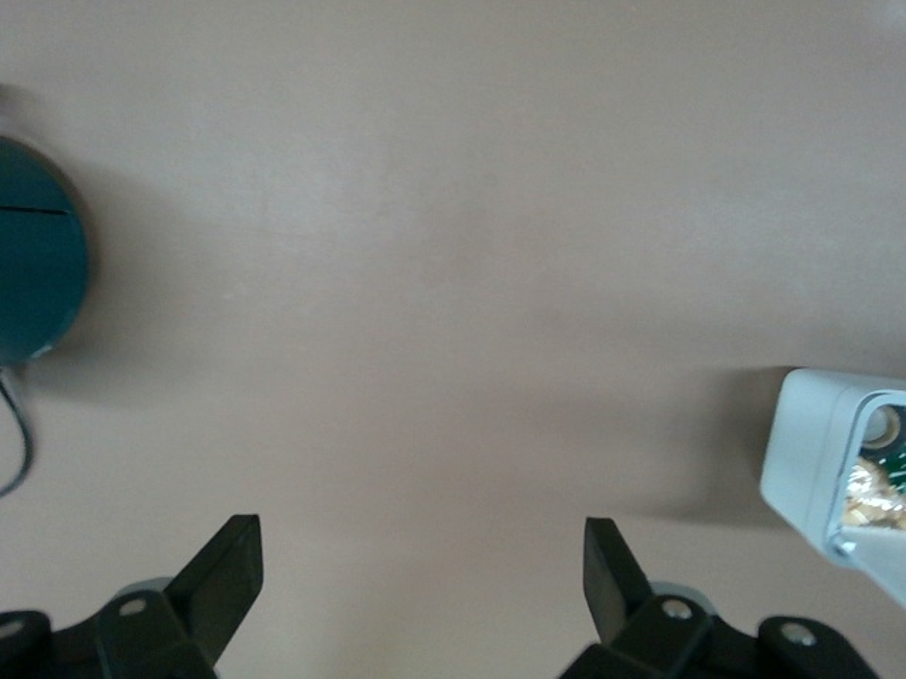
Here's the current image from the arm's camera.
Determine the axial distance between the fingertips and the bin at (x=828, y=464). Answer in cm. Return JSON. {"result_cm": 27.8}
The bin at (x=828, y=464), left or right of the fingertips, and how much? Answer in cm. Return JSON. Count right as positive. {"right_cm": 31.5}
